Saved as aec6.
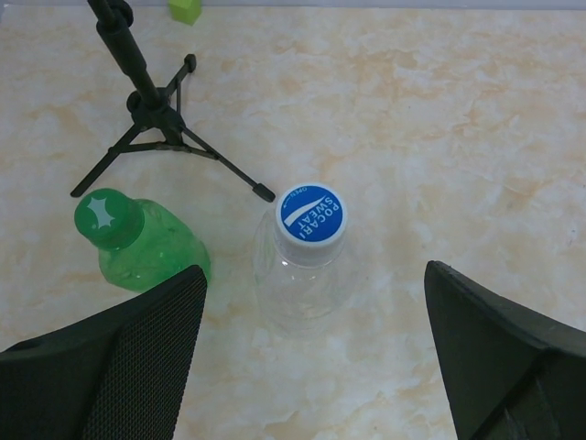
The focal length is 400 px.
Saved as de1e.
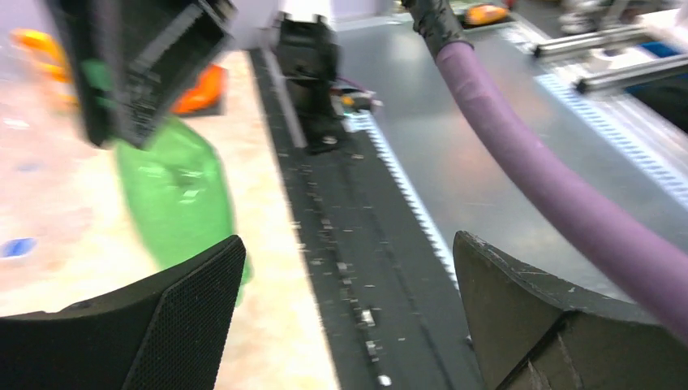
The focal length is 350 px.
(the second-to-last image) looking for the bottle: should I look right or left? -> left
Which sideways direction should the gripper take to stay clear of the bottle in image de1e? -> right
